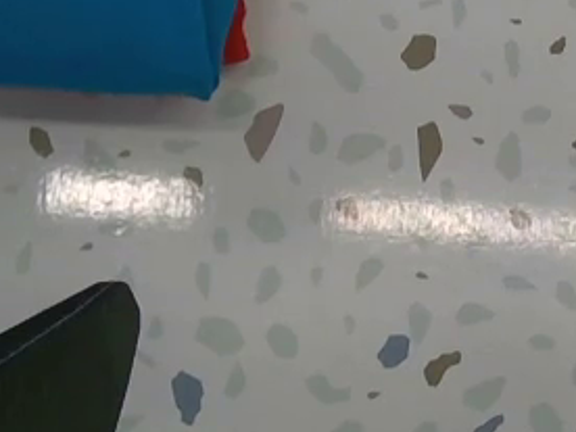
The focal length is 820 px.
- camera distance difference the point at column 264, row 34 vs the point at column 76, row 368: 23.7 centimetres
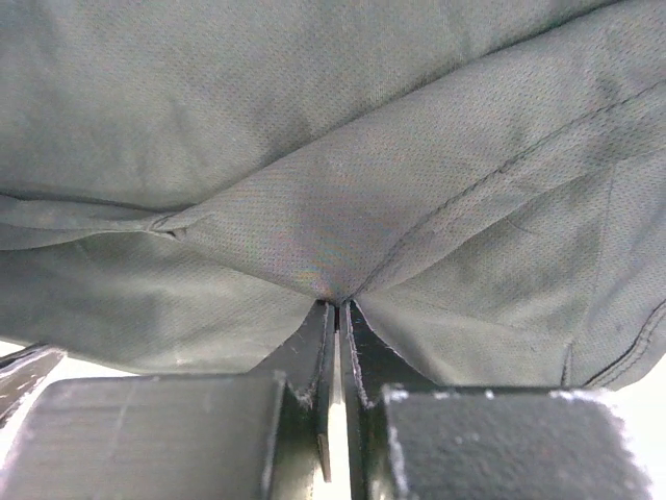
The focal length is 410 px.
- camera distance difference the point at column 79, row 342 vs the point at column 404, row 25: 10.1 centimetres
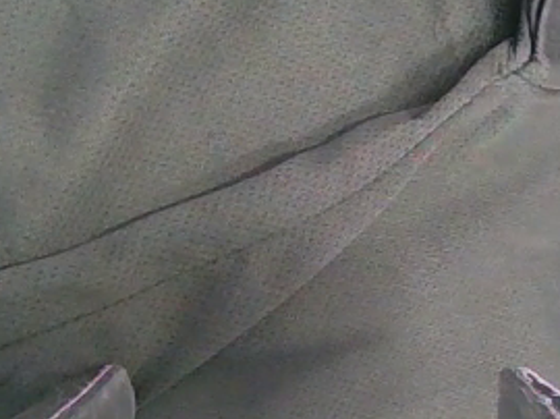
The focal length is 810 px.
- camera distance difference the point at column 459, row 36 vs the point at column 106, row 405: 3.6 centimetres
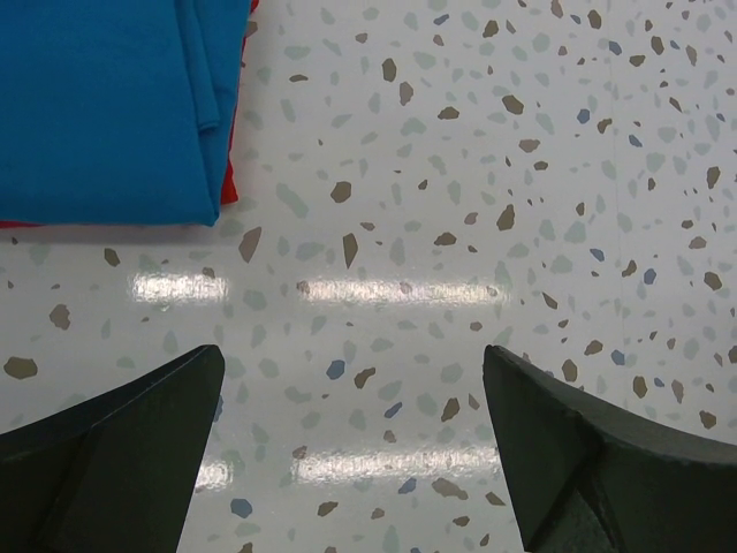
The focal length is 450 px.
- camera distance difference the point at column 608, row 198 vs the point at column 258, row 469: 8.8 centimetres
